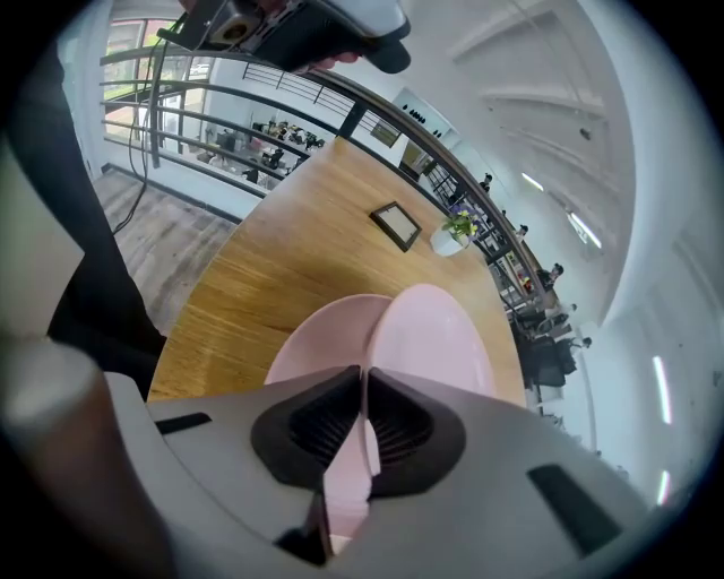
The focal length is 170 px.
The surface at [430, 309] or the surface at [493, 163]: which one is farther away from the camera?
The surface at [493, 163].
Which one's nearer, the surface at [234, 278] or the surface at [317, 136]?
The surface at [234, 278].
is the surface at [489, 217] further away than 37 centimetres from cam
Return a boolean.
True
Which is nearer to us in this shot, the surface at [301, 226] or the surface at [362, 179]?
The surface at [301, 226].
